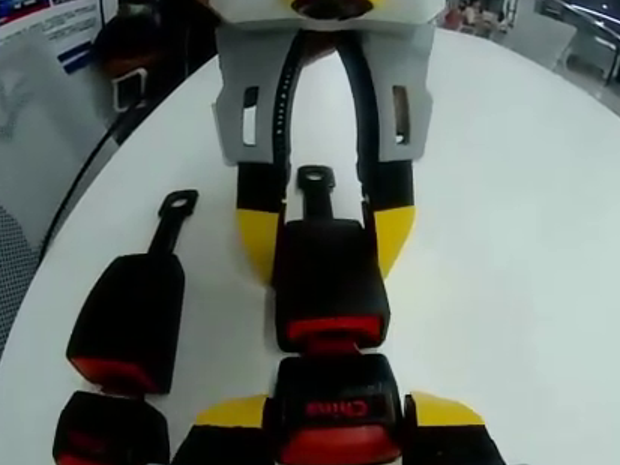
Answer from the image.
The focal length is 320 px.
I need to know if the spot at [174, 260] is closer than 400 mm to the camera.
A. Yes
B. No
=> A.
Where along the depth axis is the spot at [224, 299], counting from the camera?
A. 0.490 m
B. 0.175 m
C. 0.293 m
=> B.
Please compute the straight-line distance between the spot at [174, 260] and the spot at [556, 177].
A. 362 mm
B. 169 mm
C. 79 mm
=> A.
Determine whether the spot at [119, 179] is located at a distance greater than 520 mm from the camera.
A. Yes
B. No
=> B.
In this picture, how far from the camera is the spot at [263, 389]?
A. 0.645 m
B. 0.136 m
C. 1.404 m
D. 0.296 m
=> B.
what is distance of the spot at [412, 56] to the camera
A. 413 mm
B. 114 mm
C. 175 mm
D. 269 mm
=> B.
